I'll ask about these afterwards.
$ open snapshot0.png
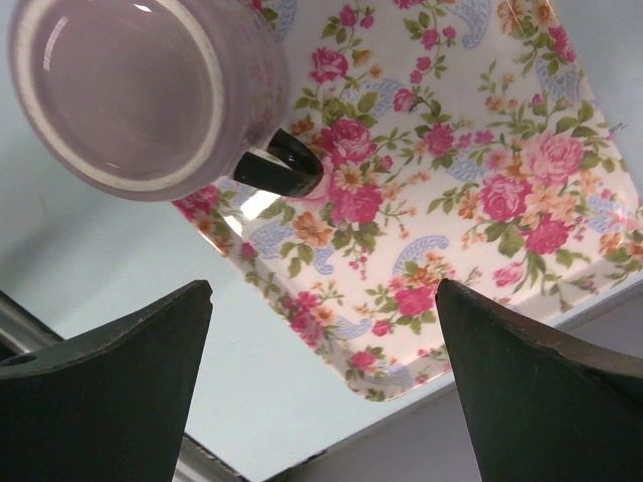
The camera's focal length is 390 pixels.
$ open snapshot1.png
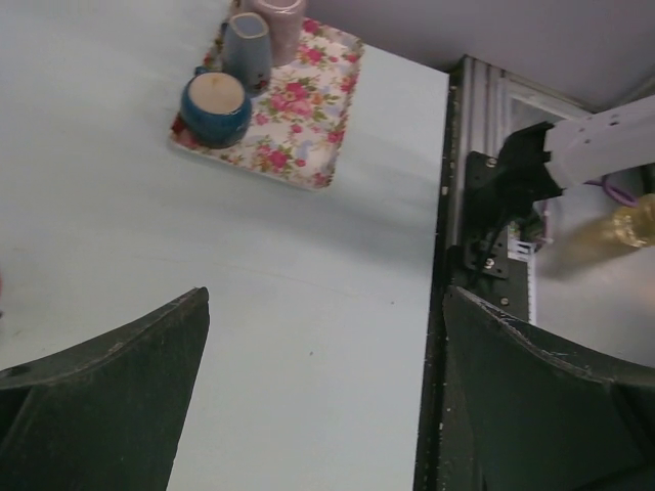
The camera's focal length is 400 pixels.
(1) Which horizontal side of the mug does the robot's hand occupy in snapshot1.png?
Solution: right
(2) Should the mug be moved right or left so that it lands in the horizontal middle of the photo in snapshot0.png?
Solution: right
